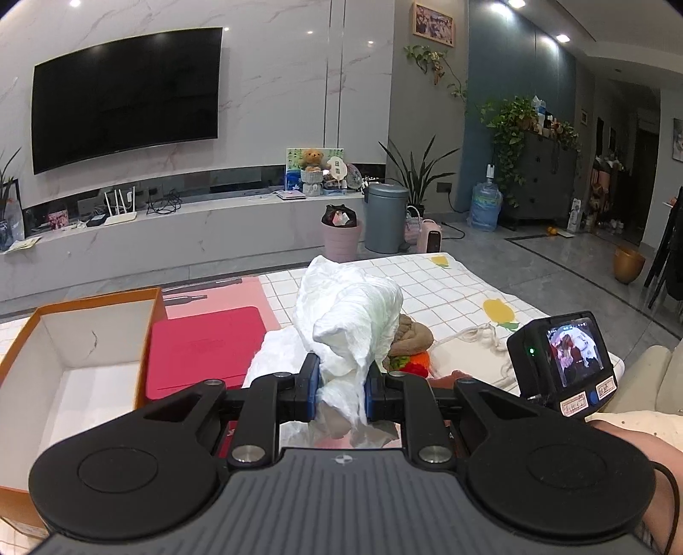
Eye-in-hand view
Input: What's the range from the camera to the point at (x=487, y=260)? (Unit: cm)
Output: Around 190.0 centimeters
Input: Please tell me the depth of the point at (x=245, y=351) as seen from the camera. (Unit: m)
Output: Around 0.259 meters
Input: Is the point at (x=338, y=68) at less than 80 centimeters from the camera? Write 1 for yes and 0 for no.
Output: 0
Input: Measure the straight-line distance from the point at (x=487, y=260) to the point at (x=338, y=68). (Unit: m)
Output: Around 1.550 meters
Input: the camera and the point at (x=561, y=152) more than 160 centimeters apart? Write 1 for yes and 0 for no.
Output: 1
